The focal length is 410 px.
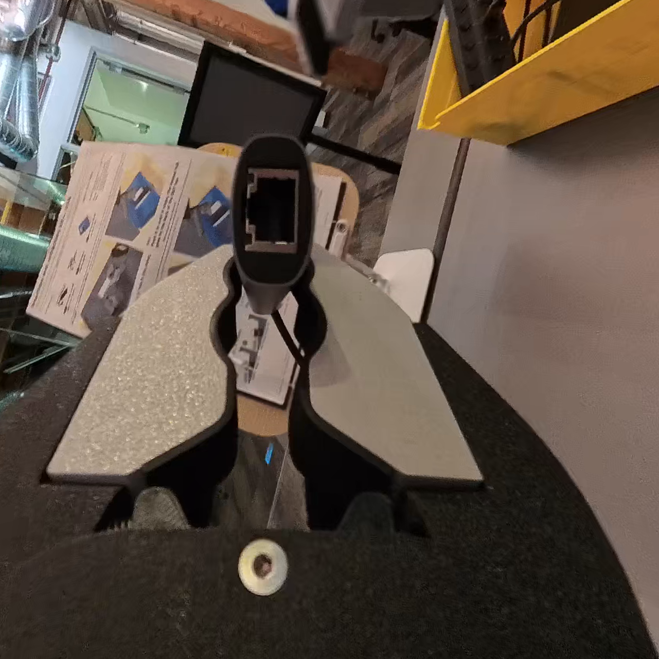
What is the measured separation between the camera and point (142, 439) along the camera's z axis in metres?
0.067

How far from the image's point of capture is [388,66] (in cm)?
289.8

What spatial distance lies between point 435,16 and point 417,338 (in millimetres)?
2398

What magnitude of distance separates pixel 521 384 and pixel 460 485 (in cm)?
35.6

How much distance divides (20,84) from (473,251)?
3845mm

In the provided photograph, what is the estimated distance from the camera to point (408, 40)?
8.733ft

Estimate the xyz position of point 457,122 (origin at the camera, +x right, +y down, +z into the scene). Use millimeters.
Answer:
(126, -215, 419)

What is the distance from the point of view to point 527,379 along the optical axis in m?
0.395

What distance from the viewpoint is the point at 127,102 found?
4055 millimetres

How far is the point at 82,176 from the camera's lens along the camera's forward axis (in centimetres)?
56.2

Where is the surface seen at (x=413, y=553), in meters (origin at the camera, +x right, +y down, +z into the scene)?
(0.009, 0.026, 0.057)

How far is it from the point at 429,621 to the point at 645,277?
345mm

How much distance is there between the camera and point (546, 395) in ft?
1.226

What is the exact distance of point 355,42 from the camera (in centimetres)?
381.5

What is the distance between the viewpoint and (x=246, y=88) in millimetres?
899

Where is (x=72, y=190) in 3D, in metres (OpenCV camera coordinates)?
(-0.400, -0.218, 0.565)
